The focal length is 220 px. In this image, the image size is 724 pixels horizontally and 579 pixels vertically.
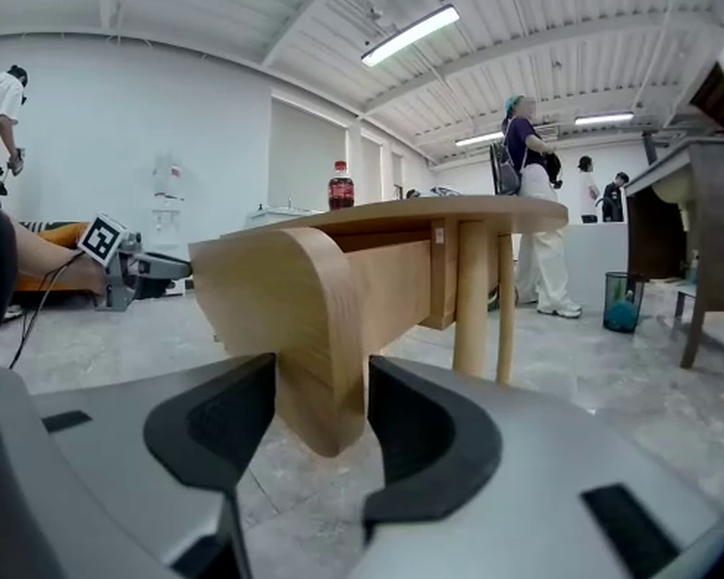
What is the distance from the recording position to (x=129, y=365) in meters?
0.53

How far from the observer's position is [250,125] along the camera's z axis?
6.437 ft

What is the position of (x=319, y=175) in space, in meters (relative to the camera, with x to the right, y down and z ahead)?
(-0.621, -1.734, 3.048)

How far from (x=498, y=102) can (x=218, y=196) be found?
480.1cm

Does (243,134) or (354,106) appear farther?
(354,106)

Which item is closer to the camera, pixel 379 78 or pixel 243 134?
pixel 243 134

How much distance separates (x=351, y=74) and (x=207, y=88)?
2.05 m

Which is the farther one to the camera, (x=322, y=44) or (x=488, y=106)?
(x=488, y=106)

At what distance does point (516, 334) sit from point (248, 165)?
110.92 inches

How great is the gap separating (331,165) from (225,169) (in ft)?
5.93

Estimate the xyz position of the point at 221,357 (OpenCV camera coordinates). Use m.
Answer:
(-0.514, 0.275, 0.729)

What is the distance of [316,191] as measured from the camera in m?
3.06

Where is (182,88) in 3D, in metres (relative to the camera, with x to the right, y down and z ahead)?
(-1.834, -2.065, 1.262)

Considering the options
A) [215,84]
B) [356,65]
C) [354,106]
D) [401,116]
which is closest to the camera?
[215,84]

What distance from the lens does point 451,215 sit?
191 mm

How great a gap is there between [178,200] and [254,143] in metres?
1.24

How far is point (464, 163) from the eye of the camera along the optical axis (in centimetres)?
488.9

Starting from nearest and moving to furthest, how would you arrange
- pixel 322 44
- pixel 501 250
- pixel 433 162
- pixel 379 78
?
pixel 501 250 < pixel 322 44 < pixel 379 78 < pixel 433 162

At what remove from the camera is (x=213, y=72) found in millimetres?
1432

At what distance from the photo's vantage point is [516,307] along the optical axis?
1.45 metres

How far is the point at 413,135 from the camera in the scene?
4.37 meters

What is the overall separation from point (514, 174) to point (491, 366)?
1.35m

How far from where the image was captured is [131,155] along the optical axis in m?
1.12
